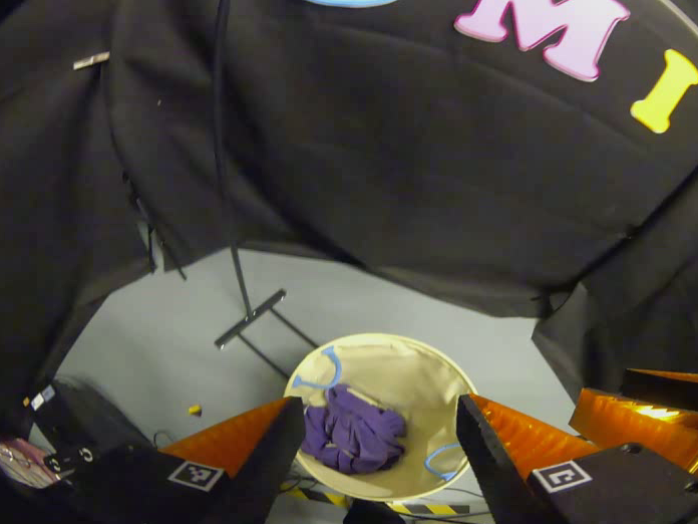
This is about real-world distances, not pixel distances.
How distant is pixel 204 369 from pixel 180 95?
3.040 ft

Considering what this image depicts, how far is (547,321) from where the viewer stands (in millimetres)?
1060

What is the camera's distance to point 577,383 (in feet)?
3.030

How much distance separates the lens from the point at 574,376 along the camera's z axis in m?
0.942

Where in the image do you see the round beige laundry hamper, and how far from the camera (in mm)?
[432, 378], 600 mm

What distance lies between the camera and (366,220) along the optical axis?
983 mm

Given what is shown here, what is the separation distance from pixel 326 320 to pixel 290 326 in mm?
127

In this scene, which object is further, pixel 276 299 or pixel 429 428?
pixel 276 299

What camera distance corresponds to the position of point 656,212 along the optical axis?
0.619 m

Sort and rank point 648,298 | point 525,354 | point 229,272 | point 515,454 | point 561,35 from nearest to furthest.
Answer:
point 515,454, point 561,35, point 648,298, point 525,354, point 229,272

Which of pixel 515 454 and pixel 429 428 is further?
pixel 429 428

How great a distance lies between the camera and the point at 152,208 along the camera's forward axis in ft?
3.161

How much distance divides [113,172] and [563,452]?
1.183 m

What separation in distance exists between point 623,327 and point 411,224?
839 millimetres

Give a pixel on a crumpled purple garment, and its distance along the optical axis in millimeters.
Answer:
[352, 434], 627 millimeters

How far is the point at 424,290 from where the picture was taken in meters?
1.164

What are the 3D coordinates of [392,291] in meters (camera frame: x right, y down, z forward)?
(0.161, 0.126, 1.179)

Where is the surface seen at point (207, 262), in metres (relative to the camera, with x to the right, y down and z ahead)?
(-0.585, 0.006, 1.230)

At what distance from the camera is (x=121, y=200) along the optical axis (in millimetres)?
913
